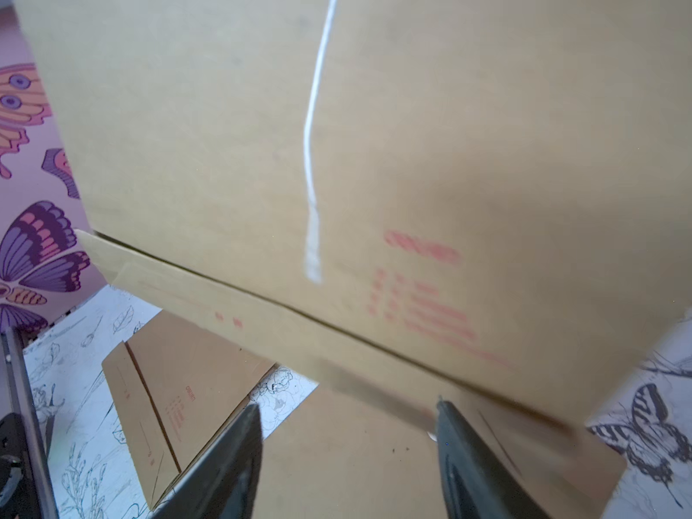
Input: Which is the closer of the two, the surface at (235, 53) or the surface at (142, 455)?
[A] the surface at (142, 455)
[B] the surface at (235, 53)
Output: B
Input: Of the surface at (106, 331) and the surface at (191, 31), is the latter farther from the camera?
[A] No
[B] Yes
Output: A
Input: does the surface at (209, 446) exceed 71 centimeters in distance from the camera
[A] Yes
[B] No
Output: B
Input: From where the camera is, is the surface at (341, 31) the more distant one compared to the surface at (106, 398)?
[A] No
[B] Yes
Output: A
